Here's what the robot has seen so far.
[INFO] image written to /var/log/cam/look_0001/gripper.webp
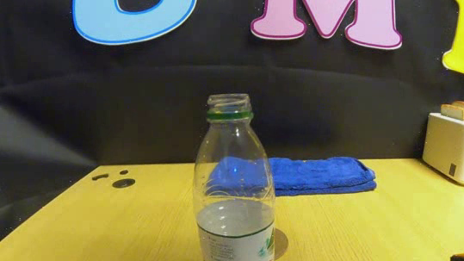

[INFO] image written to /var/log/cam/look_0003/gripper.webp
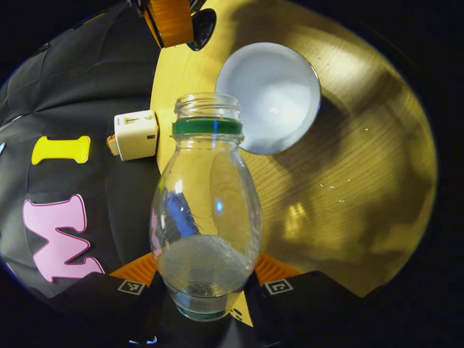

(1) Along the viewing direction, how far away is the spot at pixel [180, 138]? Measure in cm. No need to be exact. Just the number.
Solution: 7
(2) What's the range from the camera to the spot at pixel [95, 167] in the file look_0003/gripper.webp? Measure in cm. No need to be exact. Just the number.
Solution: 40
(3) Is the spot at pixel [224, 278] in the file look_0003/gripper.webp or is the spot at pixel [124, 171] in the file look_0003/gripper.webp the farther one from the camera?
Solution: spot at pixel [124, 171] in the file look_0003/gripper.webp
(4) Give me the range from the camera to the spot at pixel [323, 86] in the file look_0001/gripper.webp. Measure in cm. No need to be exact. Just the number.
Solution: 58
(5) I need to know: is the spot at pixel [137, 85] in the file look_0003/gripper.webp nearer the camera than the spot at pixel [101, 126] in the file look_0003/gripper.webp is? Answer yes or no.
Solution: no
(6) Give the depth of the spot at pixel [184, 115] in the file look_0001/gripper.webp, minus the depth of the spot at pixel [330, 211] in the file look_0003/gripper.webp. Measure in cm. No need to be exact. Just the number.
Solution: 50
